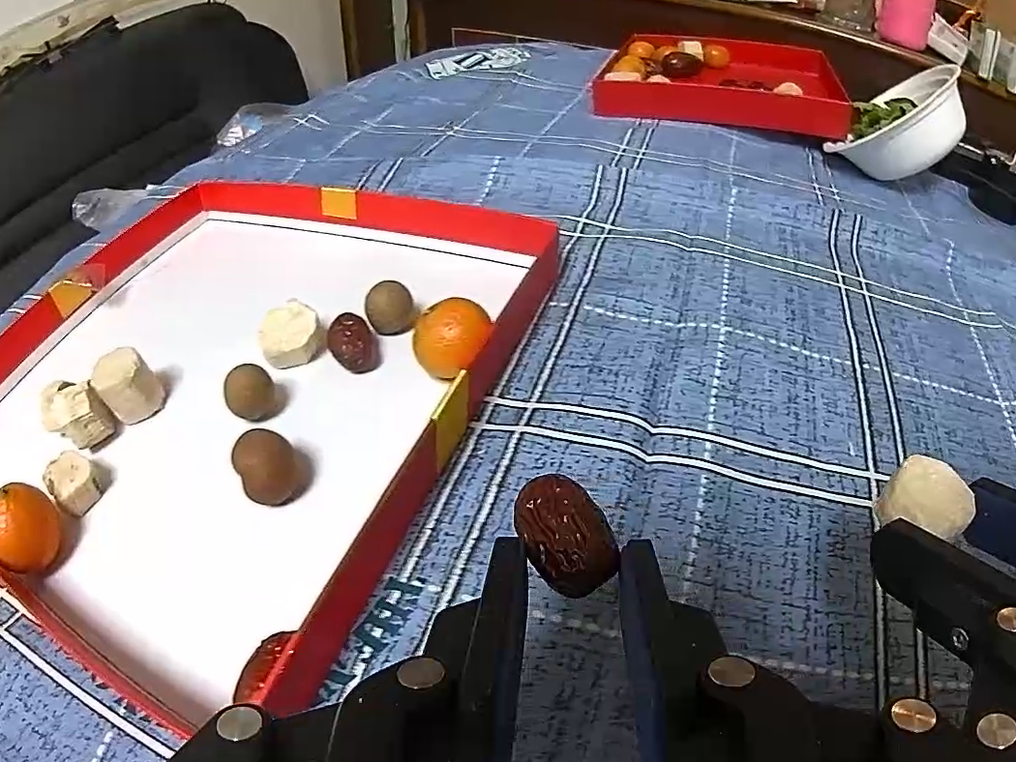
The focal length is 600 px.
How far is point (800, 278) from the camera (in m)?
0.309
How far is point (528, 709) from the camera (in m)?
0.150
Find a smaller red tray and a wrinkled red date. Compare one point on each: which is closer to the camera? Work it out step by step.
Smaller red tray: at (822, 115), depth ≈ 43.6 cm
Wrinkled red date: at (569, 542), depth ≈ 12.0 cm
Compare the depths: 12.0 < 43.6
Closer to the camera: wrinkled red date
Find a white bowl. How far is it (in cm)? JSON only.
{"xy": [924, 137], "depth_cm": 36.3}
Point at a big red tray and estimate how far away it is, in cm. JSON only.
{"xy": [177, 573], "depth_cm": 16.6}
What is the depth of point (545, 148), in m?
0.426
